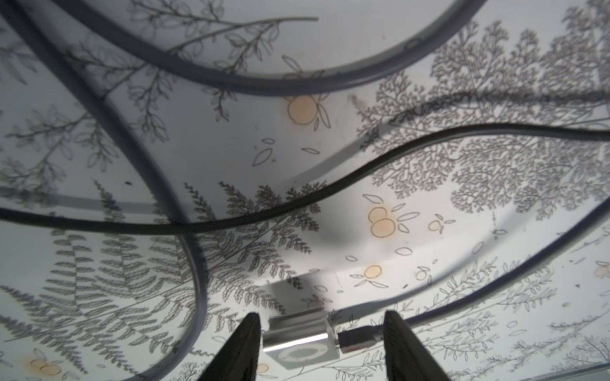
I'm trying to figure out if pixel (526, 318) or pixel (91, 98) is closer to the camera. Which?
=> pixel (91, 98)
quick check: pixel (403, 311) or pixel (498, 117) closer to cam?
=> pixel (498, 117)
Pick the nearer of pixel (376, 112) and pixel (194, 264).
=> pixel (376, 112)
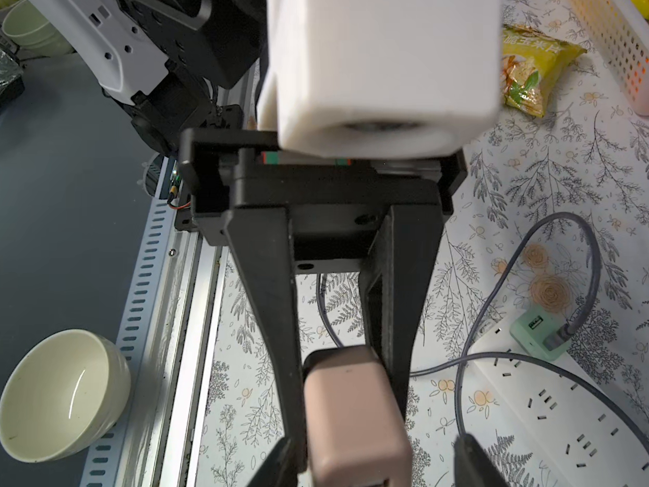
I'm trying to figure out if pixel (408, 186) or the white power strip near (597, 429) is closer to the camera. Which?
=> pixel (408, 186)
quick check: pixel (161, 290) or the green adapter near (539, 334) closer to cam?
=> the green adapter near (539, 334)
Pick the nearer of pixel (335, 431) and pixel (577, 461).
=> pixel (335, 431)
